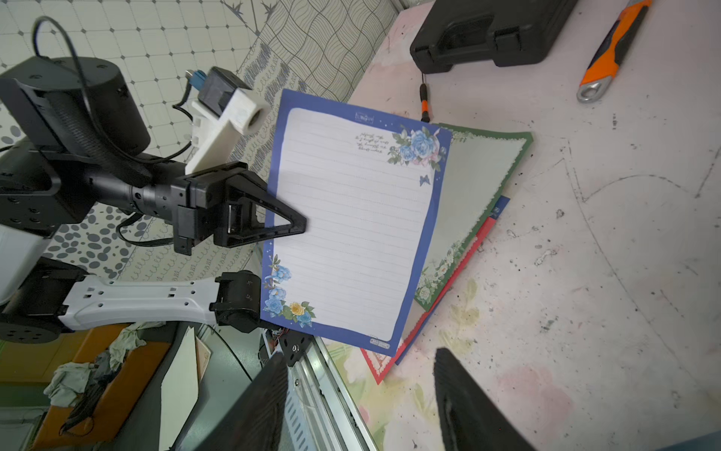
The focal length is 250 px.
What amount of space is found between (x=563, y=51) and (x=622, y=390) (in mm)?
372

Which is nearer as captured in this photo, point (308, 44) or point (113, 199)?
point (113, 199)

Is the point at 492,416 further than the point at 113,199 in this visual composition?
No

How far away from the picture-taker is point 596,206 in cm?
25.7

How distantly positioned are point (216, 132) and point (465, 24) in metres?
0.41

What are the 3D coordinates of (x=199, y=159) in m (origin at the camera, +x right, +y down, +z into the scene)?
(-0.141, -0.051, 0.226)

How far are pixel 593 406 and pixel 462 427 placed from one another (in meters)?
0.23

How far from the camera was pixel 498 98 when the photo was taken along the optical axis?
38.2 centimetres

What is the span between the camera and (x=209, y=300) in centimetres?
41.6

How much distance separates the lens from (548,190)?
291 mm

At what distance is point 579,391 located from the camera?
0.22 meters

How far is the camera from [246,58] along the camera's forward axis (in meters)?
0.59

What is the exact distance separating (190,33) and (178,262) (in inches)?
20.10

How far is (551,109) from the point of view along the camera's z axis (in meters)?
0.32

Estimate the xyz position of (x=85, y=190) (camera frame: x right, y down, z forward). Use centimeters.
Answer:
(-25.1, -2.6, 23.3)

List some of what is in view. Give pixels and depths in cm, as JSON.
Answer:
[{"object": "thin screwdriver", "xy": [424, 100], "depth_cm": 47.7}, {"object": "black tool case", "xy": [487, 31], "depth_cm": 36.1}, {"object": "orange-handled wrench", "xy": [609, 55], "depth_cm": 28.7}]

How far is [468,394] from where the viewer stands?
0.07 m

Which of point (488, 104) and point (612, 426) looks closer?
point (612, 426)
